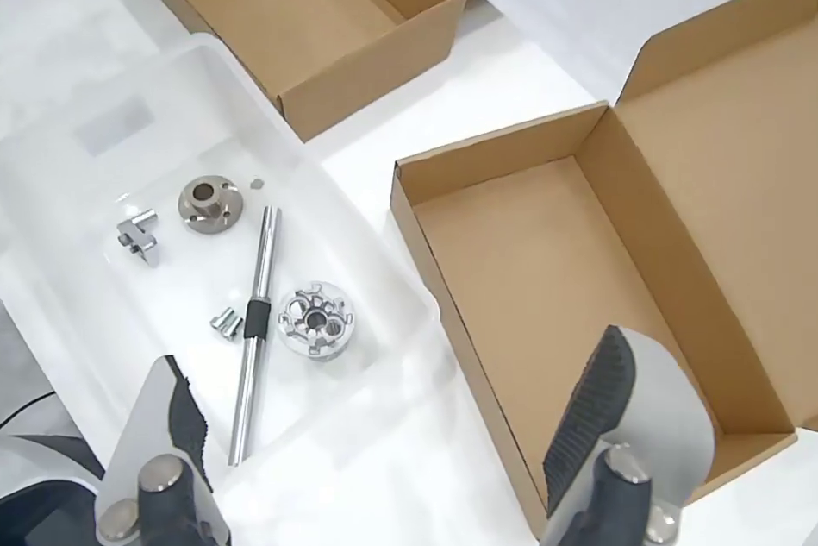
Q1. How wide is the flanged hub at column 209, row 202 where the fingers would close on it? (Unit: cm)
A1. About 5.2 centimetres, judging by the image.

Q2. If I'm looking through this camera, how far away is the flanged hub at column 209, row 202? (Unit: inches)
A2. Depth: 14.0 inches.

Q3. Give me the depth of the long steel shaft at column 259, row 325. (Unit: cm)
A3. 34.0 centimetres from the camera.

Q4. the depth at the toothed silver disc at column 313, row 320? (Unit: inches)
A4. Maybe 13.5 inches.

